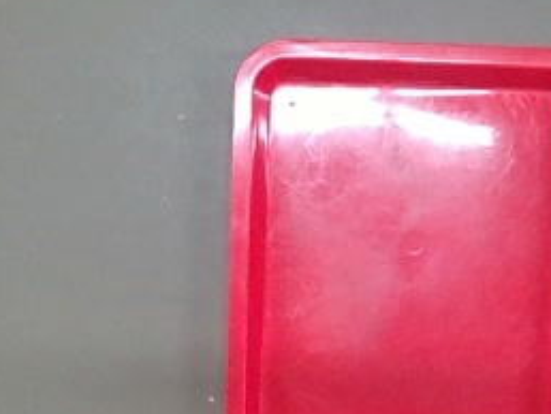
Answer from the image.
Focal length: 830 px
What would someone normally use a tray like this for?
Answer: A tray like this is normally used for holding or carrying things.
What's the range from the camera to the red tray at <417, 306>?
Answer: about 61 cm
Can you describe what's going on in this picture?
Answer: A shiny red tray with a rounded corner and a raised rim lies on a plain grey surface, with only part of it in view. Bright light reflects off its scuffed, scratched inside, and a few tiny pale specks dot the grey surface.
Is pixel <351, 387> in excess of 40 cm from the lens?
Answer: yes
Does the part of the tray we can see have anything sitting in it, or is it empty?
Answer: It looks empty.
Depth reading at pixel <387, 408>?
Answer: about 61 cm
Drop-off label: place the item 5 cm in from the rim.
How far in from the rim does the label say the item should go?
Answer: The label says it should go 5 cm in from the rim.
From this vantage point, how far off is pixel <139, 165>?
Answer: about 62 cm
